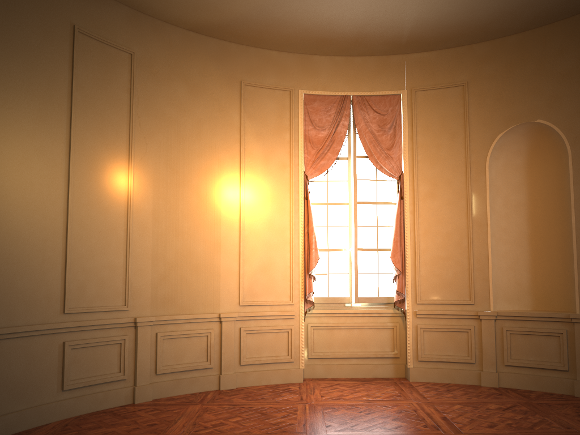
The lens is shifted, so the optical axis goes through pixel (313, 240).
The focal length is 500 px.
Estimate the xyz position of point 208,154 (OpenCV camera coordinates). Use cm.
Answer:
(-126, -103, 605)

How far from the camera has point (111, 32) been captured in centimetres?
531

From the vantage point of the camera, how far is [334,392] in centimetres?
569

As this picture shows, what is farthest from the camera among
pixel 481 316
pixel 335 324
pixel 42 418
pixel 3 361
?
pixel 335 324

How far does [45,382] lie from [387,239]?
13.9 feet

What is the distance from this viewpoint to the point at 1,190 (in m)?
4.20

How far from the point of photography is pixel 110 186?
521cm

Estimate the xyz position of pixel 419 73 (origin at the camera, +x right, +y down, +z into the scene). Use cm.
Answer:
(140, -219, 660)

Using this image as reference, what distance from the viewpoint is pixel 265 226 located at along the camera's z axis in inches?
249

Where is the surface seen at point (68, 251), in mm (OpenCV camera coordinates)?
(-2319, 105, 4766)

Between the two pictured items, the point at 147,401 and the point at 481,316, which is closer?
the point at 147,401

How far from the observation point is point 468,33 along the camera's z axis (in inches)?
241

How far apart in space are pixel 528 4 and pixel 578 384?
4169 millimetres

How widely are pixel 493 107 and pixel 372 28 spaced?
178 centimetres

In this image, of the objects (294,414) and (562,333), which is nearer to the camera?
(294,414)

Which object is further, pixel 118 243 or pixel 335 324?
pixel 335 324

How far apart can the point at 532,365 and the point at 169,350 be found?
4133 mm

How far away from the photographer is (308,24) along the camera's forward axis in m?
5.88

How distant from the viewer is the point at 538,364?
5739mm

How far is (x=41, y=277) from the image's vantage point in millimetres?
4524

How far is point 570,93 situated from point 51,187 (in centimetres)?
558

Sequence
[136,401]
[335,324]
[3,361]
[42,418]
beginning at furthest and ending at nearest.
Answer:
[335,324]
[136,401]
[42,418]
[3,361]

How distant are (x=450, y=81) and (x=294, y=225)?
2735mm
